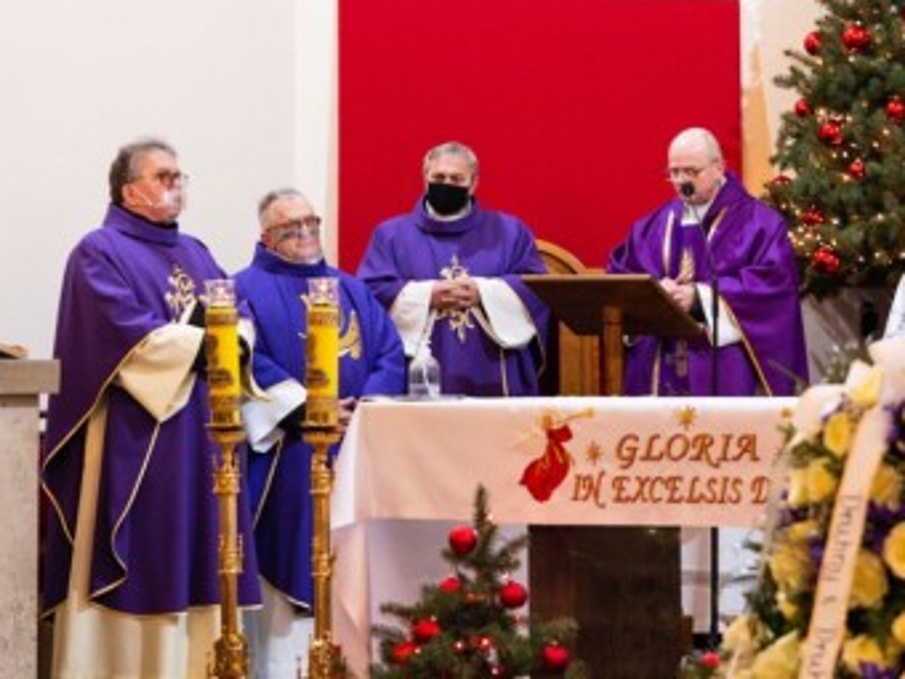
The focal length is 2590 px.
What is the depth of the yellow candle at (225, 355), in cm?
578.1
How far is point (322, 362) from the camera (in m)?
5.793
